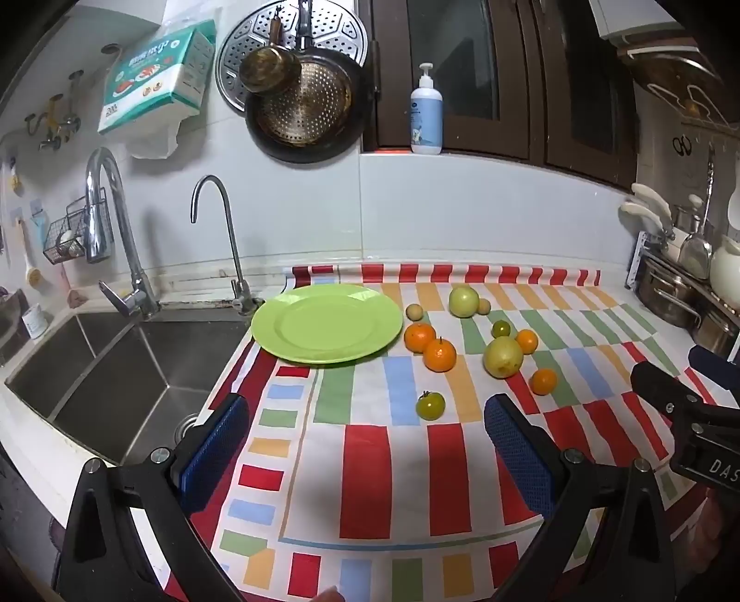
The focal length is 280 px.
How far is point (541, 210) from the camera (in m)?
0.475
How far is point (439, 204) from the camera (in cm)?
48.7
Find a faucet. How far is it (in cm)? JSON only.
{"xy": [142, 299], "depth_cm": 47.4}
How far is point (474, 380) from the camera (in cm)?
30.9
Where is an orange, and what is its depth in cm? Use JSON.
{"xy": [440, 356], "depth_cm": 31.4}
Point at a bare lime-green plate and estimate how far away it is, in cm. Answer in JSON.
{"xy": [319, 322], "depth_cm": 41.7}
